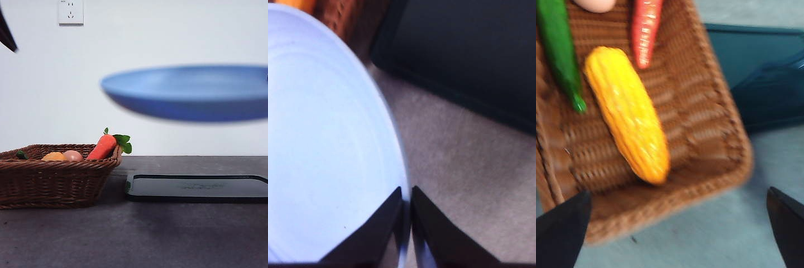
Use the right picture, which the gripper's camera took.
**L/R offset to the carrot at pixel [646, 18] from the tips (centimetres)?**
left: 3.8 centimetres

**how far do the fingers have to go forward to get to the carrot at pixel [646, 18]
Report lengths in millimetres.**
238 millimetres

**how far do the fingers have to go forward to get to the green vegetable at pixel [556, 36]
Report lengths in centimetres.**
18.8 centimetres

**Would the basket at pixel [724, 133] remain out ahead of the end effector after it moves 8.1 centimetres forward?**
yep

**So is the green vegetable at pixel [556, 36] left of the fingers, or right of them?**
left

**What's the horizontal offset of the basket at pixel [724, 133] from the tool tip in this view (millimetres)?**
right: 46 millimetres

